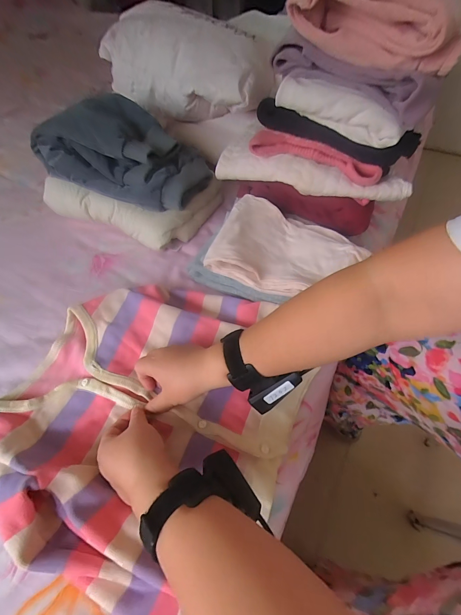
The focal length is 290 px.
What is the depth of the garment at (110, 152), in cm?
54.3
